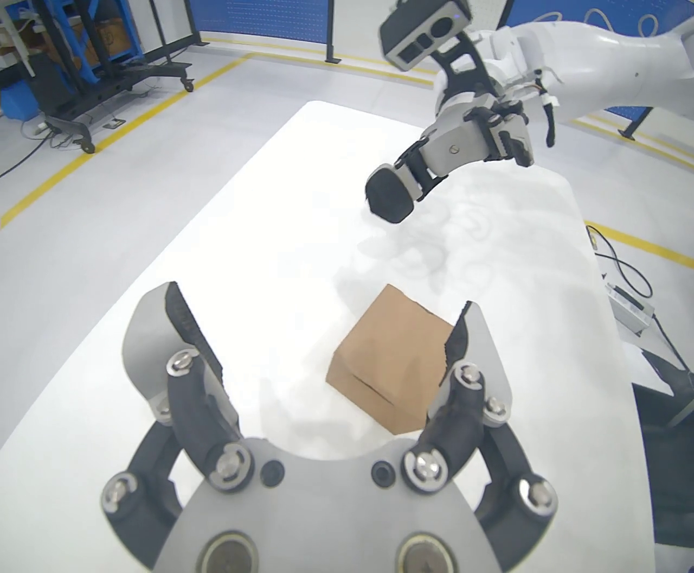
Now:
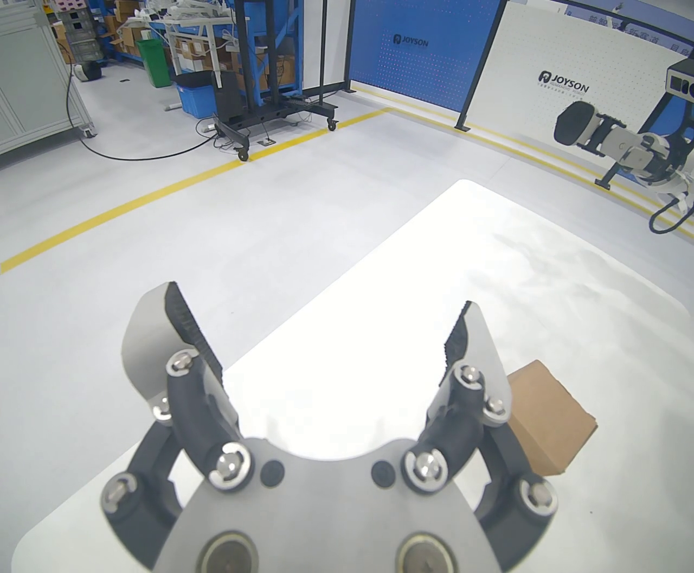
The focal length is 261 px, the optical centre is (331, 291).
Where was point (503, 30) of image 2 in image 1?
out of view
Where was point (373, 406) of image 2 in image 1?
hidden
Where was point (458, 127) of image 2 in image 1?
[329, 60]
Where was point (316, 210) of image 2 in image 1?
[194, 186]
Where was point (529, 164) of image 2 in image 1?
[405, 84]
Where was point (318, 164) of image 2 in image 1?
[183, 134]
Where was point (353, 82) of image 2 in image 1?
[204, 33]
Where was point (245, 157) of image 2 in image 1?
[91, 148]
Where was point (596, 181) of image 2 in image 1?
hidden
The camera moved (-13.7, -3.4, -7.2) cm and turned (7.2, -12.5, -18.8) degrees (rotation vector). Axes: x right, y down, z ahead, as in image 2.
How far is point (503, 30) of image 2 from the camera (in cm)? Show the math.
Same point in image 1: out of view, so can't triangulate
Estimated depth: about 200.0 cm
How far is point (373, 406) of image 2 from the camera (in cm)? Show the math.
Same point in image 1: hidden, so can't triangulate
Estimated depth: about 30.3 cm
